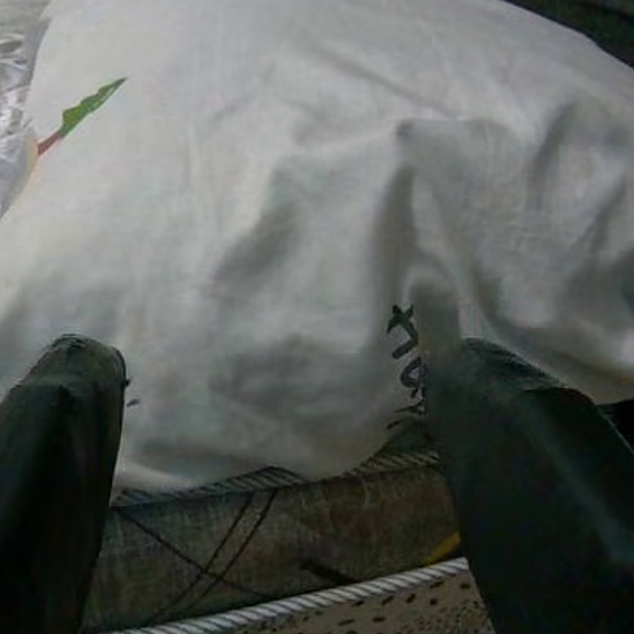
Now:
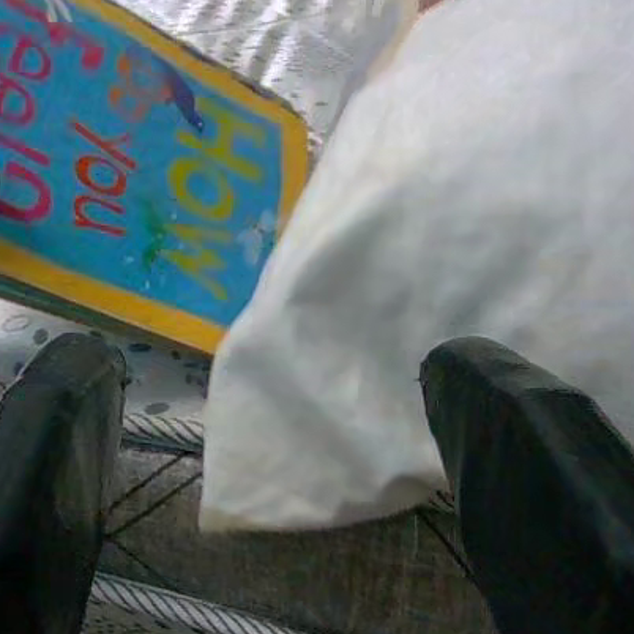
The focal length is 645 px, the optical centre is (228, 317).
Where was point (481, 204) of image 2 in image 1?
[76, 289]
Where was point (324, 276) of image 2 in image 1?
out of view
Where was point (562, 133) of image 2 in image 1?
[112, 236]
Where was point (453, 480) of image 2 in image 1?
on the gripper
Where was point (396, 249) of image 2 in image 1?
[32, 331]
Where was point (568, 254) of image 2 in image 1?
[133, 309]
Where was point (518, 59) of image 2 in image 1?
[84, 191]
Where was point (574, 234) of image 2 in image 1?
[133, 296]
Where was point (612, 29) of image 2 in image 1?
[132, 165]
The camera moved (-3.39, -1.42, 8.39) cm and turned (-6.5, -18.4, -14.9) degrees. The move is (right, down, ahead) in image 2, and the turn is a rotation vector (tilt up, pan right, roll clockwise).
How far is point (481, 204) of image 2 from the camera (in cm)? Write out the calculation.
In image 1: (76, 289)
Lens distortion: small
With the camera's turn undone = (76, 289) rotated by (6.5, 18.4, 14.9) degrees = (305, 205)
Disparity in x = 305 − 481 = -176 px
Pixels from centre = 305 − 228 = 77 px
Depth = (focal length × move right − pixels from centre × move ahead) ÷ disparity = (645 × (-3.39) − 77 × 8.39) ÷ (-176) = (-2186.55 − 646.03) ÷ (-176) = -2832.58 ÷ (-176) = 16.1 cm
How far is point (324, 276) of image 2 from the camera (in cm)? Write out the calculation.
In image 1: out of view, so can't triangulate
Depth by eye ≈ 17.8 cm
